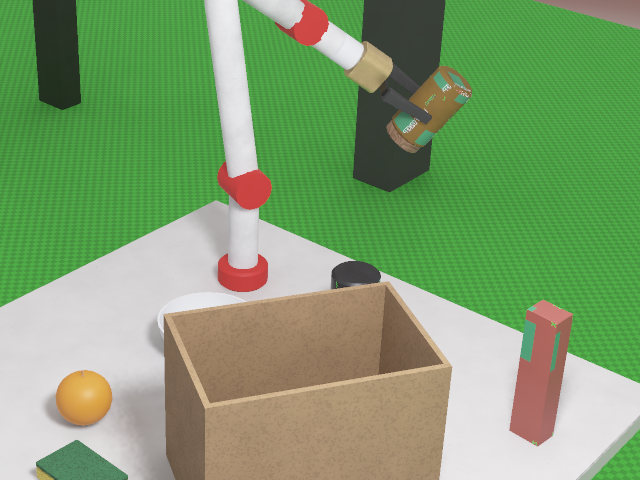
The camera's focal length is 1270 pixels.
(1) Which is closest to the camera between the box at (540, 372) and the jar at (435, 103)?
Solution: the box
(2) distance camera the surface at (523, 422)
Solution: 5.7 feet
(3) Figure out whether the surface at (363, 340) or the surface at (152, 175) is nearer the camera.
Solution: the surface at (363, 340)
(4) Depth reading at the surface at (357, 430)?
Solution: 4.9 feet
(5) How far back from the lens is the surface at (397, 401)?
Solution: 4.9 feet
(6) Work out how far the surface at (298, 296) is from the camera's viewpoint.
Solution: 5.3 feet
